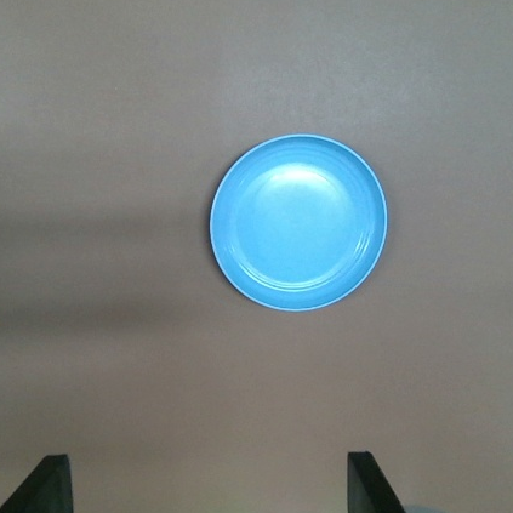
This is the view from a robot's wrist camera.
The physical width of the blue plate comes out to 0.196 m.
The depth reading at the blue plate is 0.537 m.
